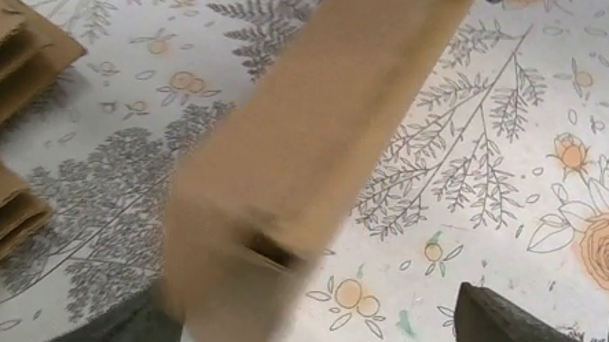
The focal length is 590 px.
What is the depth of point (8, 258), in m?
0.246
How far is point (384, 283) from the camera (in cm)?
25.6
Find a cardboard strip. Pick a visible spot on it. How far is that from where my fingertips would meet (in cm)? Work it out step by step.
Where the fingertips would meet: at (324, 300), depth ≈ 14.9 cm
Cardboard strip: at (315, 124), depth ≈ 11.7 cm
Ahead = object depth - fingertip depth = 11.7 - 14.9 = -3.2 cm
Right of the fingertips ≈ -0.1 cm
Down from the fingertips ≈ -3.9 cm
Straight-line distance = √(ahead² + right² + down²) = √((-3.2)² + (-0.1)² + (-3.9)²) = 5.0 cm
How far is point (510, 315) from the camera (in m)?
0.119
